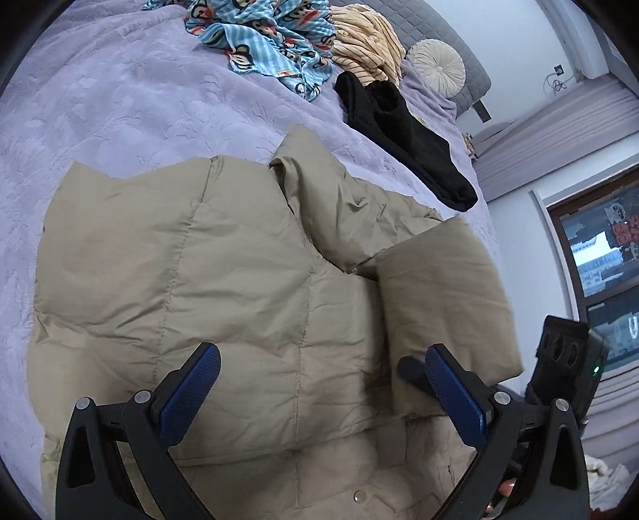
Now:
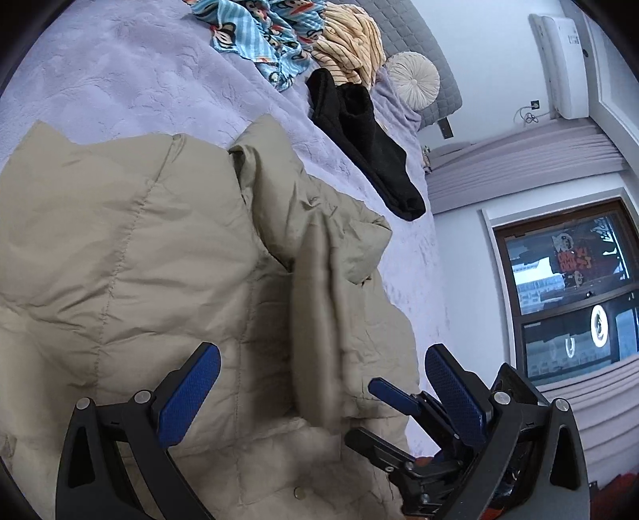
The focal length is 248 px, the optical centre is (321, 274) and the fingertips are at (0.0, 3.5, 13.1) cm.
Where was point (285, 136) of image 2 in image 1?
[323, 143]
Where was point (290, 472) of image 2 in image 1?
[351, 474]
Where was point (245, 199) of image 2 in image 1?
[291, 208]
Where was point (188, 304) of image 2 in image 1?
[244, 313]
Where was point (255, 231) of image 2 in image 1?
[307, 238]
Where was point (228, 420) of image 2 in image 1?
[288, 424]
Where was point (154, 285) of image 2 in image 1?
[209, 297]
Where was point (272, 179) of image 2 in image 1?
[316, 185]
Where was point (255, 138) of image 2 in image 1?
[292, 149]
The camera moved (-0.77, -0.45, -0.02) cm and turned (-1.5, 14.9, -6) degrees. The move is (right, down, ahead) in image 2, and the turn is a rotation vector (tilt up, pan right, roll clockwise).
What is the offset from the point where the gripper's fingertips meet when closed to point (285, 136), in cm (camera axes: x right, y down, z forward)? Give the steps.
Same point in image 1: (323, 143)
Lens distortion: too large to triangulate
Depth by eye ≈ 21.6 cm
Right of the camera ≈ -3.5 cm
Down from the camera ≈ -13.6 cm
Offset = (right, down, depth) - fingertips = (-3.5, -13.6, 21.6) - (0.0, 3.5, 13.1) = (-3.5, -17.1, 8.5) cm
Between the fingers? no
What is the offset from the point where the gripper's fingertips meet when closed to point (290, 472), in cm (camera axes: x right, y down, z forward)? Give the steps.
Same point in image 1: (351, 474)
Lens distortion: too large to triangulate
Depth by eye ≈ 17.0 cm
Right of the camera ≈ -2.8 cm
Down from the camera ≈ 17.9 cm
Offset = (right, down, depth) - fingertips = (-2.8, 17.9, 17.0) - (0.0, 3.5, 13.1) = (-2.8, 14.4, 3.9) cm
Between the fingers? no
